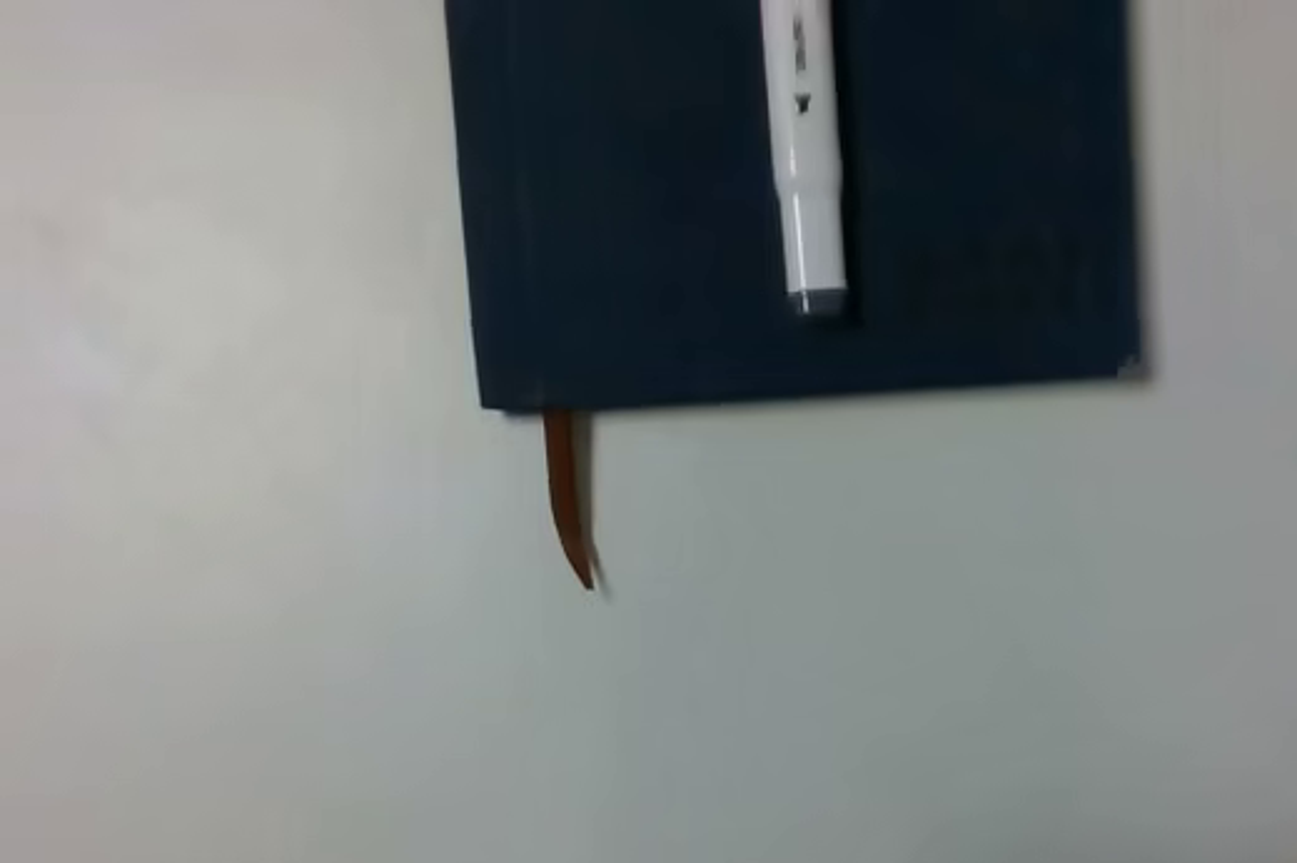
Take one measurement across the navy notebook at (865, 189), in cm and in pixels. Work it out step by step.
Real size ≈ 15.5 cm
Opposite edges: (465, 207), (1130, 178)
Size in pixels = √((1130 − 465)² + (207 − 178)²) = 666 px
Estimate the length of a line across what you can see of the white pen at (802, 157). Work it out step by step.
Real size ≈ 1.5 cm
Opposite edges: (774, 160), (839, 155)
Size in pixels = √((839 − 774)² + (160 − 155)²) = 65 px
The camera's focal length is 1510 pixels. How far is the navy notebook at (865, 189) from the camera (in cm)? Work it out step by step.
Distance from the camera = focal length × real size / size in pixels = 1510 × 15.5 / 666 = 35.1 cm
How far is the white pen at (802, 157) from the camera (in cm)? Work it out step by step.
Distance from the camera = focal length × real size / size in pixels = 1510 × 1.5 / 65 = 34.8 cm
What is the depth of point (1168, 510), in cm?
37.8
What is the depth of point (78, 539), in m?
0.372
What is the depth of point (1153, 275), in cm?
37.5
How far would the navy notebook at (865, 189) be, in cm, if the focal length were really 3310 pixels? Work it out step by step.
Distance from the camera = focal length × real size / size in pixels = 3310 × 15.5 / 666 = 77.0 cm
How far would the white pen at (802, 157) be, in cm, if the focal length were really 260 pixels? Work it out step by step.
Distance from the camera = focal length × real size / size in pixels = 260 × 1.5 / 65 = 6.0 cm
